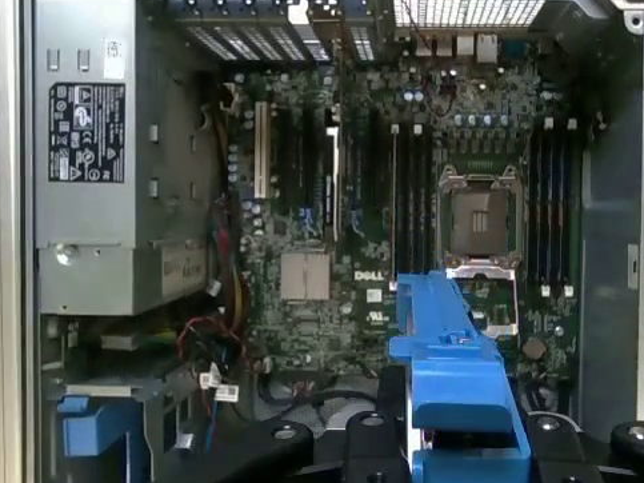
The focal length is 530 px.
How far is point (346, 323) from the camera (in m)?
0.49
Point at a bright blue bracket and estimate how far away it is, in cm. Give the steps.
Position in the image: (459, 382)
Endpoints: (411, 408), (510, 391)
Size in pixels = sqrt((510 - 411)^2 + (408 - 391)^2) = 100 px
Physical size ≈ 2.1 cm
Distance from the camera = focal length * physical size / size in pixels = 530 * 2.1 / 100 = 11.1 cm
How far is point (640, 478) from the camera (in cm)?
10.5
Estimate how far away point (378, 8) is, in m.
0.37
